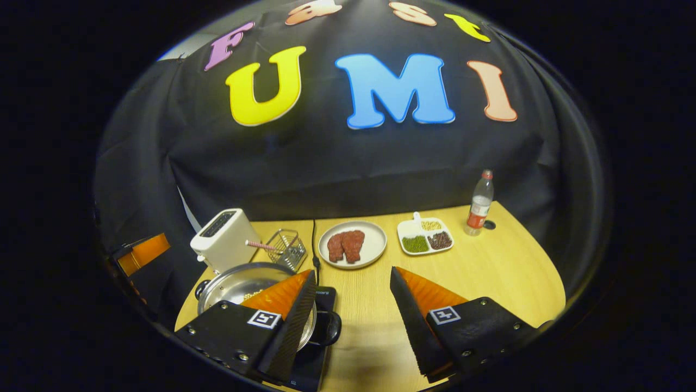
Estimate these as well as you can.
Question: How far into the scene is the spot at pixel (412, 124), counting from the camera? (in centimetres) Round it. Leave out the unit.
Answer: 46

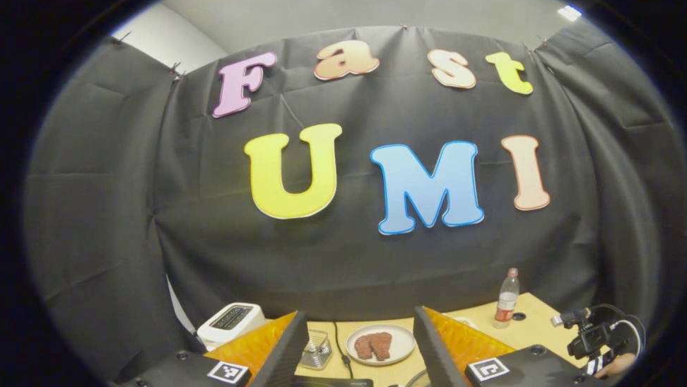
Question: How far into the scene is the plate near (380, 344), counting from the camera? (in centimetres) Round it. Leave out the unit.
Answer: 53

